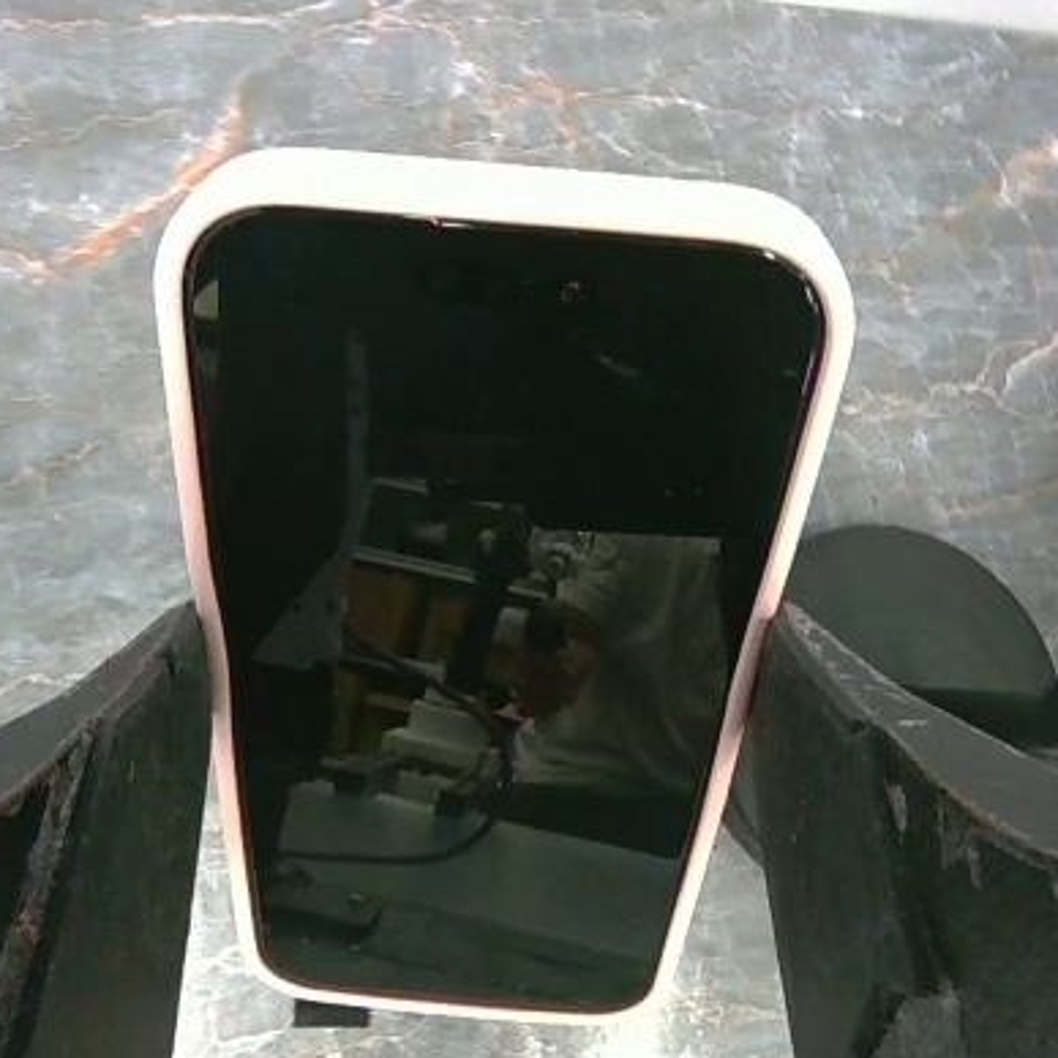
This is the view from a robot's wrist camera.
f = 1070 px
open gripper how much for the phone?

Approximately 74 mm.

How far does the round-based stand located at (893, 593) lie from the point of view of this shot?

I'd estimate 312 mm.

